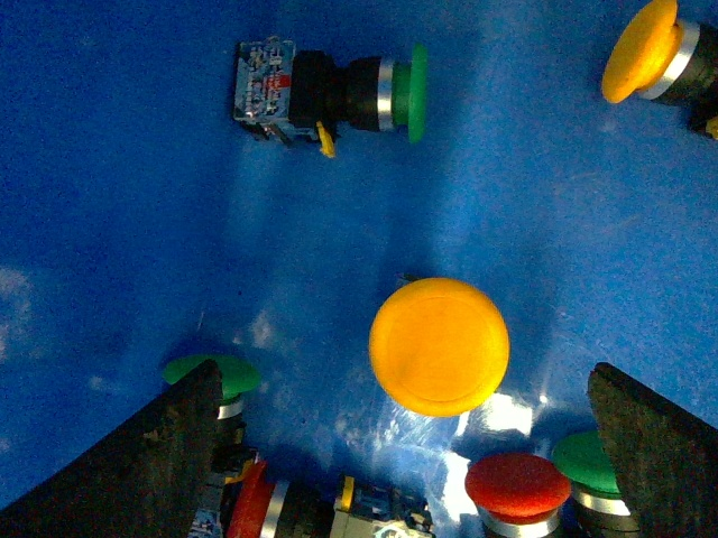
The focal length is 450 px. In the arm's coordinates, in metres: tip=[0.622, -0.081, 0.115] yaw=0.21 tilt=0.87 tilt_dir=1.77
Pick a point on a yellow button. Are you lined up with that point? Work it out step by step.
Yellow button: at (438, 348)
Spot straight below the gripper: (389, 377)
Offset right in the picture: about 0.013 m
Offset up in the picture: about 0.007 m
Picture right, in the arm's axes = (cos(yaw), sin(yaw)) = (cos(0.21), sin(0.21)) = (0.978, 0.208)
Picture up, in the arm's axes = (-sin(yaw), cos(yaw)) = (-0.208, 0.978)
Move = offset right * picture right + offset up * picture up = 0.013 * (0.978, 0.208) + 0.007 * (-0.208, 0.978) = (0.011, 0.010) m
Goal = tip + move = (0.622, -0.081) + (0.011, 0.010) = (0.633, -0.071) m
Distance to move = sqrt(0.011^2 + 0.010^2) = 0.015 m
Lined up (within 0.02 m)? 0.015 < 0.02, so yes
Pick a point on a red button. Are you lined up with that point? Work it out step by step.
Red button: at (518, 484)
Spot straight below the gripper: (389, 377)
Offset right in the picture: about 0.052 m
Offset up in the picture: about -0.030 m
Picture right, in the arm's axes = (cos(yaw), sin(yaw)) = (cos(0.21), sin(0.21)) = (0.978, 0.208)
Picture up, in the arm's axes = (-sin(yaw), cos(yaw)) = (-0.208, 0.978)
Move = offset right * picture right + offset up * picture up = 0.052 * (0.978, 0.208) + (-0.030) * (-0.208, 0.978) = (0.057, -0.019) m
Goal = tip + move = (0.622, -0.081) + (0.057, -0.019) = (0.679, -0.100) m
Distance to move = sqrt(0.057^2 + (-0.019)^2) = 0.060 m
Lined up (within 0.02 m)? 0.060 >= 0.02, so no
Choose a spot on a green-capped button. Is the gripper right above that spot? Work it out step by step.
Green-capped button: at (337, 91)
Spot straight below the gripper: (389, 377)
Offset right in the picture: about -0.017 m
Offset up in the picture: about 0.104 m
Picture right, in the arm's axes = (cos(yaw), sin(yaw)) = (cos(0.21), sin(0.21)) = (0.978, 0.208)
Picture up, in the arm's axes = (-sin(yaw), cos(yaw)) = (-0.208, 0.978)
Move = offset right * picture right + offset up * picture up = -0.017 * (0.978, 0.208) + 0.104 * (-0.208, 0.978) = (-0.038, 0.098) m
Goal = tip + move = (0.622, -0.081) + (-0.038, 0.098) = (0.584, 0.017) m
Distance to move = sqrt((-0.038)^2 + 0.098^2) = 0.105 m
Lined up (within 0.02 m)? 0.105 >= 0.02, so no
